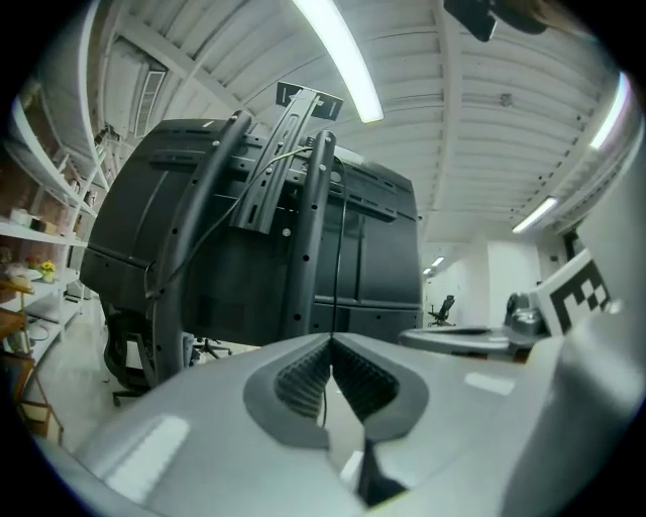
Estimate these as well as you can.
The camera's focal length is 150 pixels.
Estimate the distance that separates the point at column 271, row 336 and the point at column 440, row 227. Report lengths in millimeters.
3907 millimeters
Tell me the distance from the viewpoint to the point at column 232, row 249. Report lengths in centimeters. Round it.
I'd say 28 centimeters.
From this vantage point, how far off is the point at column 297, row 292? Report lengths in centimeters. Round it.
Roughly 22 centimeters.
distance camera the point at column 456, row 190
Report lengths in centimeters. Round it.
178 centimeters or so.
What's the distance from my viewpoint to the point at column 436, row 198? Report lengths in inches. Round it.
Its depth is about 82 inches.
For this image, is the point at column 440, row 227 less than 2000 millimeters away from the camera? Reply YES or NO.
NO
